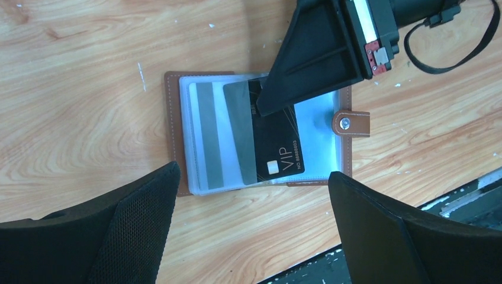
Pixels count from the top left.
Sorting detections by x ascending, would the brown card holder seen at (358, 130) come before or after an object sitting exactly at the image centre?
[A] before
[B] after
Answer: [B]
Suppose a haze effect is added that grows stronger toward the bottom of the picture; which of the dark credit card seen at (277, 148) or the grey card seen at (235, 90) looks hazier?
[A] the dark credit card
[B] the grey card
Answer: [A]
